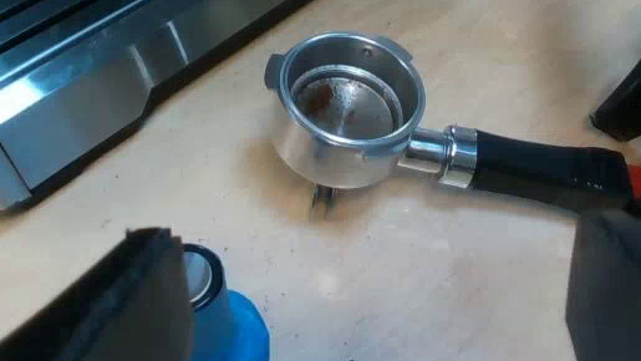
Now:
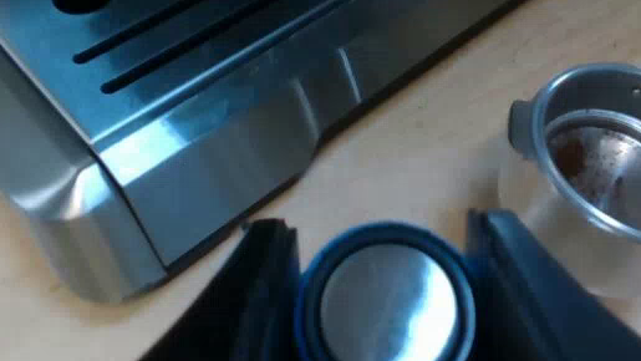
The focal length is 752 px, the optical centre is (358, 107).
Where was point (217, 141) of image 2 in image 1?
[65, 95]
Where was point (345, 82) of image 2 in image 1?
[167, 53]
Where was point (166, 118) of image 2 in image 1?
[24, 80]
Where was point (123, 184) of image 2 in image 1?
out of view
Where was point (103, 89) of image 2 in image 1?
out of view
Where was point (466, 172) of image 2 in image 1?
[268, 119]
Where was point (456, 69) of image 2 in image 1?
[267, 44]
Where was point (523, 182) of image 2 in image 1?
[280, 111]
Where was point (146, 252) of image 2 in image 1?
[14, 177]
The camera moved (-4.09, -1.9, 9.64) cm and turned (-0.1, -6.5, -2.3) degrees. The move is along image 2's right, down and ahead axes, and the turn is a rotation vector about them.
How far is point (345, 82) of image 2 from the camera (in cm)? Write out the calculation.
In image 1: (167, 53)
Lens distortion: small
Corrected for the turn = (167, 53) rotated by (0.1, 6.5, 2.3) degrees = (258, 47)
Parallax in x = 258 − 345 = -87 px
Pixels from centre = 258 − 358 = -100 px
Depth = (focal length × move right − pixels from centre × move ahead) ÷ parallax = (752 × (-4.09) − (-100) × 9.64) ÷ (-87) = (-3075.68 − (-964)) ÷ (-87) = -2111.68 ÷ (-87) = 24.3 cm
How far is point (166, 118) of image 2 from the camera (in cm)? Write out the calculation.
In image 1: (24, 80)
Lens distortion: small
Corrected for the turn = (24, 80) rotated by (0.1, 6.5, 2.3) degrees = (123, 69)
Parallax in y = 69 − 118 = -49 px
Pixels from centre = 69 − 107 = -38 px
Depth = (focal length × move down − pixels from centre × move ahead) ÷ parallax = (752 × (-1.9) − (-38) × 9.64) ÷ (-49) = (-1428.8 − (-366.32)) ÷ (-49) = -1062.48 ÷ (-49) = 21.7 cm
